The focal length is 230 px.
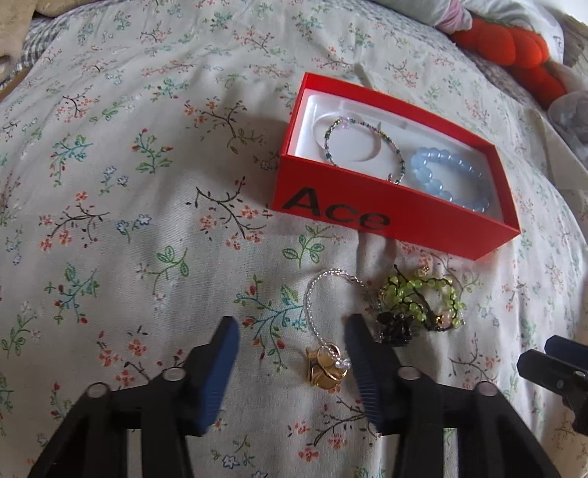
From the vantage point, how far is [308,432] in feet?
0.418

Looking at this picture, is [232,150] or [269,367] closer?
[269,367]

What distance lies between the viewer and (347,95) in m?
0.182

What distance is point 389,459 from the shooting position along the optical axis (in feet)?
0.406

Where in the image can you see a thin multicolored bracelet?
(364,147)

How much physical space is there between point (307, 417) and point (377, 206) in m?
0.132

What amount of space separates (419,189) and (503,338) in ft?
0.493

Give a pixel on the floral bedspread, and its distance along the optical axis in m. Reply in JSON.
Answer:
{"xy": [147, 184], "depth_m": 0.165}

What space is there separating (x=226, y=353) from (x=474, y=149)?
24.4 cm

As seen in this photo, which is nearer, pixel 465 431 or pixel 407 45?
pixel 465 431

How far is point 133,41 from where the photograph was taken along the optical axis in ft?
0.878

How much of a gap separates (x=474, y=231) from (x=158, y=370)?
22.0cm

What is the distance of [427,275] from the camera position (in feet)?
0.591

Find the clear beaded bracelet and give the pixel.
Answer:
[309, 310]

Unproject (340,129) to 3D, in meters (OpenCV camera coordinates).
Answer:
(0.033, -0.085, 0.181)

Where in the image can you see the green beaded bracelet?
(426, 294)

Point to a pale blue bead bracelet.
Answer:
(445, 177)

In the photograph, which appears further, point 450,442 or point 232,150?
point 232,150

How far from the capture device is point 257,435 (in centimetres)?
12.2

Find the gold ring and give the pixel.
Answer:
(325, 368)

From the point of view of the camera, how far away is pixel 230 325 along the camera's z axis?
0.106 meters

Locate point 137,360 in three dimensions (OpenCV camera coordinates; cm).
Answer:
(-8.9, 6.4, 12.5)

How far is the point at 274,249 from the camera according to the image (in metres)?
0.171
